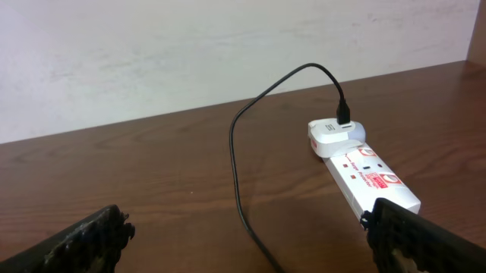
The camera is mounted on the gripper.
(1) How far in front of the tool tip does the adapter at column 332, row 136 sit along the gripper's pointing direction, ignoring sideways offset in cm?
Solution: I'd say 22.5 cm.
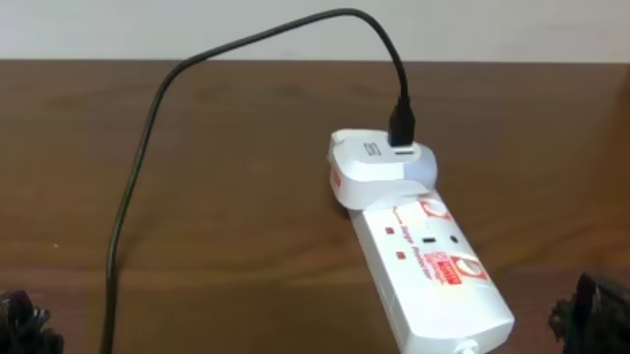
(2) How far in front of the tool tip does the charger at column 124, row 223 sit along the gripper's pointing direction, ignoring sideways offset in cm?
Solution: I'd say 23.3 cm.
